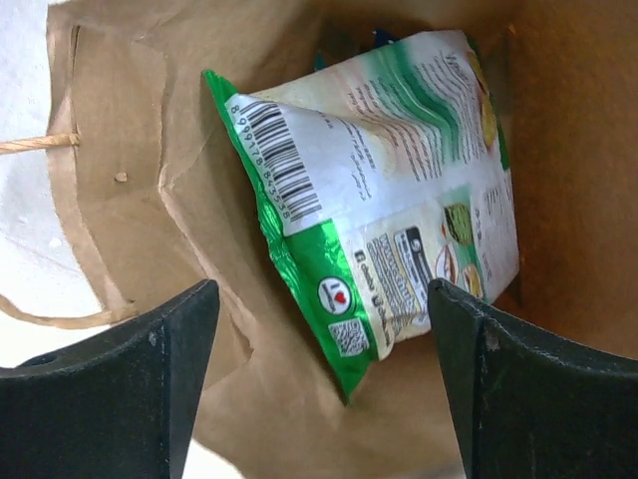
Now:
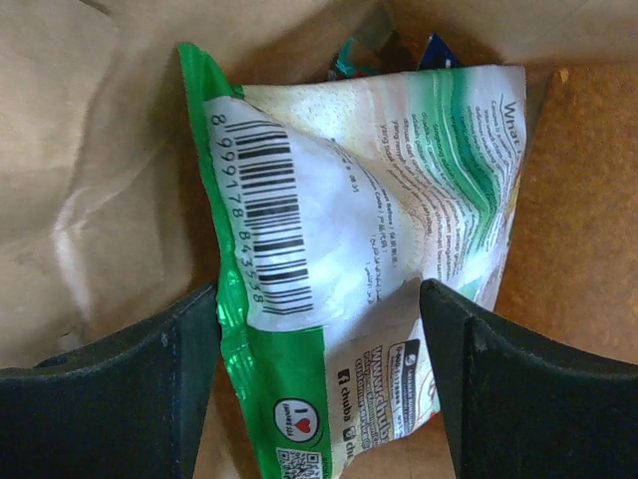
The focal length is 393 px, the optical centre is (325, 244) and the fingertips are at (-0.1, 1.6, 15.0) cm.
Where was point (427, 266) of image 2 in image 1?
[403, 169]
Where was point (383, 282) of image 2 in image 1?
[369, 183]
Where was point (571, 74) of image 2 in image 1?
[515, 25]
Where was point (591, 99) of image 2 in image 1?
[532, 35]
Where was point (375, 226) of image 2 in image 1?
[351, 146]
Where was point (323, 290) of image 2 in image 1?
[325, 194]
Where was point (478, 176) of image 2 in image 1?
[436, 107]
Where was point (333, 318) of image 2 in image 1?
[338, 212]
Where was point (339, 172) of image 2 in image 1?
[316, 118]
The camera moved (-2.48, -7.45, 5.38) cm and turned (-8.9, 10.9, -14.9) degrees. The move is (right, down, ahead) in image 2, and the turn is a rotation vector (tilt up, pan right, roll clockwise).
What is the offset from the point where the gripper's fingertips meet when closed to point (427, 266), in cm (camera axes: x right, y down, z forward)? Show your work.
Match in image 1: (403, 169)
Lens distortion: small
Corrected for the turn = (403, 169) rotated by (8.9, -10.9, 14.9) degrees = (354, 120)
Parallax in y = 120 - 266 = -146 px
Pixels from centre = 120 - 244 = -124 px
Depth = (focal length * move down - pixels from centre * move ahead) / parallax = (393 * (-7.45) - (-124) * 5.38) / (-146) = (-2927.85 - (-667.12)) / (-146) = -2260.73 / (-146) = 15.5 cm
Right of the camera = (x - centre x) * depth / focal length = (427 - 325) * 15.5 / 393 = 4.0 cm
Down from the camera = (y - centre y) * depth / focal length = (266 - 244) * 15.5 / 393 = 0.9 cm
Offset = (right, down, depth) - fingertips = (4.0, 0.9, 15.5) - (-0.1, 1.6, 15.0) = (4.1, -0.7, 0.5) cm
Would closing now pinch that exact spot? maybe
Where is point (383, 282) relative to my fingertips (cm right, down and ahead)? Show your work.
Match in image 1: (369, 183)
Lens distortion: small
Corrected for the turn = (369, 183) rotated by (8.9, -10.9, 14.9) degrees = (318, 124)
Parallax in y = 124 - 282 = -158 px
Pixels from centre = 124 - 244 = -120 px
Depth = (focal length * move down - pixels from centre * move ahead) / parallax = (393 * (-7.45) - (-120) * 5.38) / (-158) = (-2927.85 - (-645.6)) / (-158) = -2282.25 / (-158) = 14.4 cm
Right of the camera = (x - centre x) * depth / focal length = (383 - 325) * 14.4 / 393 = 2.1 cm
Down from the camera = (y - centre y) * depth / focal length = (282 - 244) * 14.4 / 393 = 1.4 cm
Offset = (right, down, depth) - fingertips = (2.1, 1.4, 14.4) - (-0.1, 1.6, 15.0) = (2.2, -0.2, -0.6) cm
Would closing now pinch that exact spot? maybe
